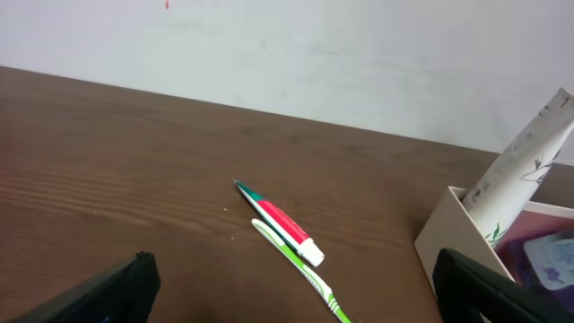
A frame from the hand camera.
distance from fingertips to the green toothbrush @ (319, 285)? 201 mm
